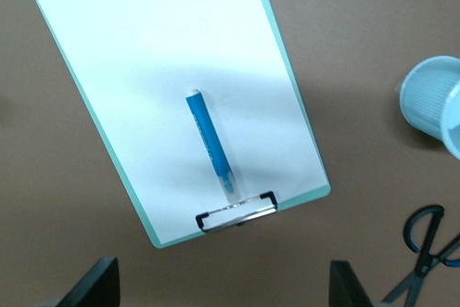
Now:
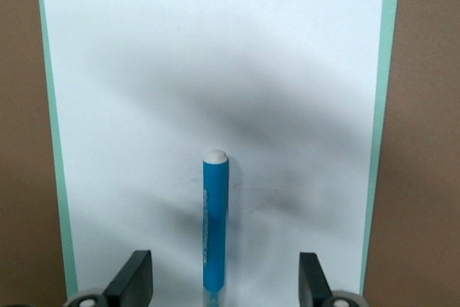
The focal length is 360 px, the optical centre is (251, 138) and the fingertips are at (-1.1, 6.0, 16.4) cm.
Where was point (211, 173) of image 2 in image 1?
[193, 102]
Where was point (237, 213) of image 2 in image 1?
[220, 123]
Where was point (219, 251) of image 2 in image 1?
[218, 149]
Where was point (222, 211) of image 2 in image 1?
[208, 123]
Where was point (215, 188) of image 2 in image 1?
[198, 110]
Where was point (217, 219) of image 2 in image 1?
[208, 129]
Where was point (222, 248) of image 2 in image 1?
[219, 146]
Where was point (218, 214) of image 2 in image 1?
[207, 126]
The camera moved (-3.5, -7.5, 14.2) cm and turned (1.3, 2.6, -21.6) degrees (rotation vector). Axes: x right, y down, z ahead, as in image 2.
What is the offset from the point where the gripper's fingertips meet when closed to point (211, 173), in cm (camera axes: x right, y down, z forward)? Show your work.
Match in image 1: (193, 102)
Lens distortion: small
Corrected for the turn = (193, 102) rotated by (-1.3, -2.6, 21.6) degrees = (193, 88)
Disparity in y = 88 - 173 = -85 px
Pixels from centre = 88 - 138 = -50 px
Depth = (focal length × move down - pixels from centre × move ahead) / disparity = (360 × (-7.5) - (-50) × 14.2) / (-85) = (-2700 - (-710)) / (-85) = -1990 / (-85) = 23.4 cm
Right of the camera = (x - centre x) × depth / focal length = (211 - 251) × 23.4 / 360 = -2.6 cm
Down from the camera = (y - centre y) × depth / focal length = (173 - 138) × 23.4 / 360 = 2.3 cm
Offset = (right, down, depth) - fingertips = (-2.6, 2.3, 23.4) - (-1.1, 6.0, 16.4) = (-1.5, -3.7, 7.0) cm
Between the fingers? no
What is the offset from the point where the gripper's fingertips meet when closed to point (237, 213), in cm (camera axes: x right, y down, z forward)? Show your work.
Match in image 1: (220, 123)
Lens distortion: small
Corrected for the turn = (220, 123) rotated by (-1.3, -2.6, 21.6) degrees = (210, 117)
Disparity in y = 117 - 213 = -96 px
Pixels from centre = 117 - 138 = -21 px
Depth = (focal length × move down - pixels from centre × move ahead) / disparity = (360 × (-7.5) - (-21) × 14.2) / (-96) = (-2700 - (-298.2)) / (-96) = -2401.8 / (-96) = 25.0 cm
Right of the camera = (x - centre x) × depth / focal length = (237 - 251) × 25.0 / 360 = -1.0 cm
Down from the camera = (y - centre y) × depth / focal length = (213 - 138) × 25.0 / 360 = 5.2 cm
Offset = (right, down, depth) - fingertips = (-1.0, 5.2, 25.0) - (-1.1, 6.0, 16.4) = (0.1, -0.8, 8.6) cm
Between the fingers? no
